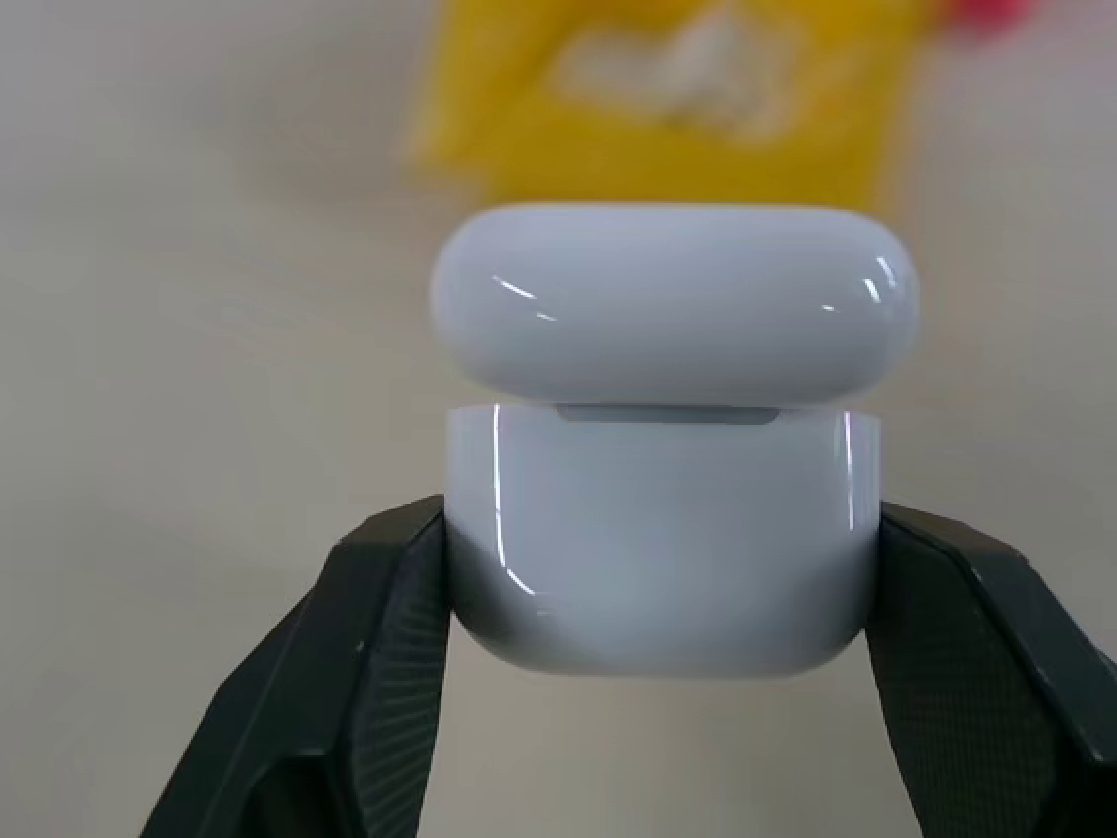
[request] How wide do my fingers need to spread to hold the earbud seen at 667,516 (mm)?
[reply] 49
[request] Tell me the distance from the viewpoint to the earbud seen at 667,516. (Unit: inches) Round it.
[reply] 3
